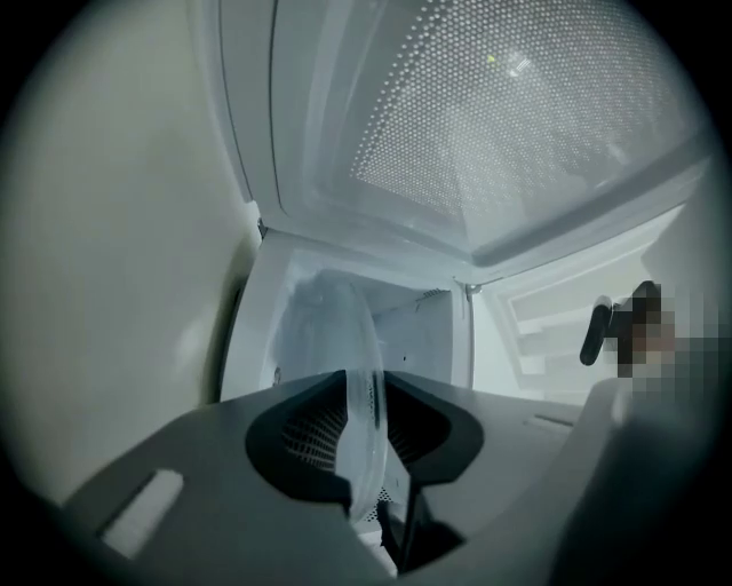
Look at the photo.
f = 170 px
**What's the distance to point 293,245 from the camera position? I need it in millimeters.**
Approx. 131 mm.

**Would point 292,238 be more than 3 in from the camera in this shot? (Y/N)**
Y.

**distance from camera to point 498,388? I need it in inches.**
Approx. 25.1 in.

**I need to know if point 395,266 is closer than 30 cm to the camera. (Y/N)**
Y.

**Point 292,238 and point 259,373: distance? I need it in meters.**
Approx. 0.106 m.

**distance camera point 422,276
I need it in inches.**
Approx. 6.7 in.

